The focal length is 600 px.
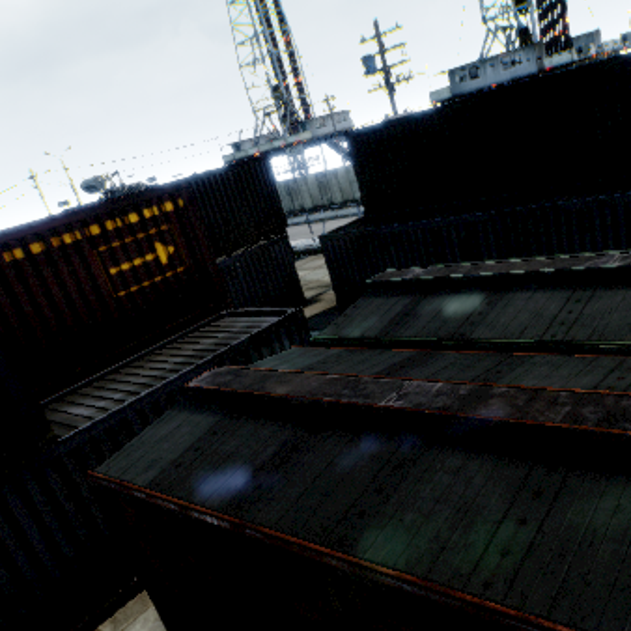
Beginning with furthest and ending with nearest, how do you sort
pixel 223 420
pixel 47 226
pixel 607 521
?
pixel 47 226, pixel 223 420, pixel 607 521

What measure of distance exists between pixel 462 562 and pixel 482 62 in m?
46.8

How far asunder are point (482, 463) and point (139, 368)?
933cm

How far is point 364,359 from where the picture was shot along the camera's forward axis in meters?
7.07

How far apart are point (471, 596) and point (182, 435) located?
3.90 meters

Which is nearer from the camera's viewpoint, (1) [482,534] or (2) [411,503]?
(1) [482,534]

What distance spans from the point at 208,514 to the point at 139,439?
79.6 inches

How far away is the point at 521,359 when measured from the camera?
19.4 ft

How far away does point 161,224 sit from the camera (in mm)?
13369

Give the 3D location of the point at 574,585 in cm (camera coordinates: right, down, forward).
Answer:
(139, 146, 299)

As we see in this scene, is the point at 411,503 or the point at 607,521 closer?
the point at 607,521

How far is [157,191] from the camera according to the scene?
13.3 m

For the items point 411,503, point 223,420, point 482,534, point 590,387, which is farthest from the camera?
point 223,420

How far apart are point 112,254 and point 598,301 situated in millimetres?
9487

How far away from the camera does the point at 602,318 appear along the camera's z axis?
619 centimetres

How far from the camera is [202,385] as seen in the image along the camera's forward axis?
6929 millimetres

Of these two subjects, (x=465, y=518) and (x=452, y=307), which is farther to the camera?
(x=452, y=307)

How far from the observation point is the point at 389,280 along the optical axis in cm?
913

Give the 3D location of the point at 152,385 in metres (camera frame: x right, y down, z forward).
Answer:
(-2.91, 1.31, 10.85)

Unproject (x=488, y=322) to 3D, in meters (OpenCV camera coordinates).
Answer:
(2.08, 0.11, 7.09)

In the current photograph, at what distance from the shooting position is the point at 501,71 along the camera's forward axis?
4385 cm

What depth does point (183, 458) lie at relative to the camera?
5.89 m

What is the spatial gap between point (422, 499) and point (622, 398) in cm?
159
